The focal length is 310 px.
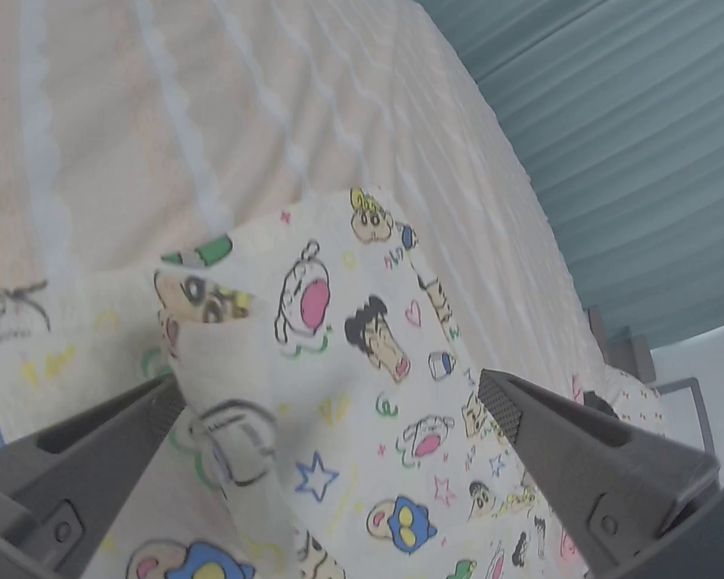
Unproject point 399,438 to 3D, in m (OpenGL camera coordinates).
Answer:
(0.026, -0.100, -0.202)

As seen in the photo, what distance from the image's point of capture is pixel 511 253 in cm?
51.0

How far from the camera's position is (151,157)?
0.121 m

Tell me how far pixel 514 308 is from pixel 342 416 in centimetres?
36.6

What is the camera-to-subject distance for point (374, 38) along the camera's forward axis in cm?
37.0

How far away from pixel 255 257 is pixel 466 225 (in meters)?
0.315

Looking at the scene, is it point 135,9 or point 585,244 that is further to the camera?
point 585,244

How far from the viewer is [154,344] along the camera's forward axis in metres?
0.104

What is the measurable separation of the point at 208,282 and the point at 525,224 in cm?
75.1

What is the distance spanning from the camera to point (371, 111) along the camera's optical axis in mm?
286

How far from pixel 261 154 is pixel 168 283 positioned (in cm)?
10.3

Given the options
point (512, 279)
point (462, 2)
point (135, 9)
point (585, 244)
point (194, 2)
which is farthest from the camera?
point (585, 244)

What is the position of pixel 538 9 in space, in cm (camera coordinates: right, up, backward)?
(77.1, 108.7, -83.0)

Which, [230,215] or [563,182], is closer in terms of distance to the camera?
[230,215]

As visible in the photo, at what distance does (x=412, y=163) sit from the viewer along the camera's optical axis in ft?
1.056

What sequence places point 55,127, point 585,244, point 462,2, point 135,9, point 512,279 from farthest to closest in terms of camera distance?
point 585,244 > point 462,2 > point 512,279 > point 135,9 > point 55,127

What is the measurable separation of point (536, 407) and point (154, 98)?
0.212 metres

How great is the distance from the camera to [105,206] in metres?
0.103

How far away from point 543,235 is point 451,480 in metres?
0.832

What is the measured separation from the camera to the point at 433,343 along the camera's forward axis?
257 millimetres

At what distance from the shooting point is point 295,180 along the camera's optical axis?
187 mm

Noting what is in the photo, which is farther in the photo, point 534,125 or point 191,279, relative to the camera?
point 534,125

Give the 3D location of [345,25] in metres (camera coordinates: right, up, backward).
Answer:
(-0.016, 0.352, -0.318)
